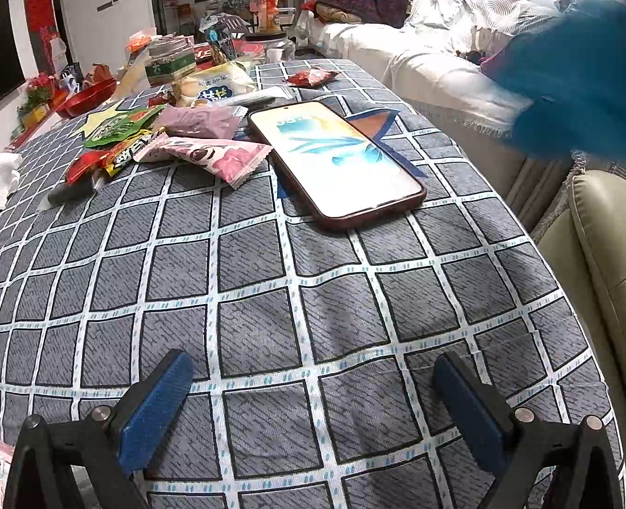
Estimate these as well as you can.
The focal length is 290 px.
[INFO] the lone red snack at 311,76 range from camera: 31.0 cm
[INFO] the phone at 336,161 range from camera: 19.0 cm
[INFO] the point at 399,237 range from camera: 15.5 cm
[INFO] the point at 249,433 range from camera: 9.3 cm
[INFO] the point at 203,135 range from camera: 22.7 cm
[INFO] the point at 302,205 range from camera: 17.1 cm
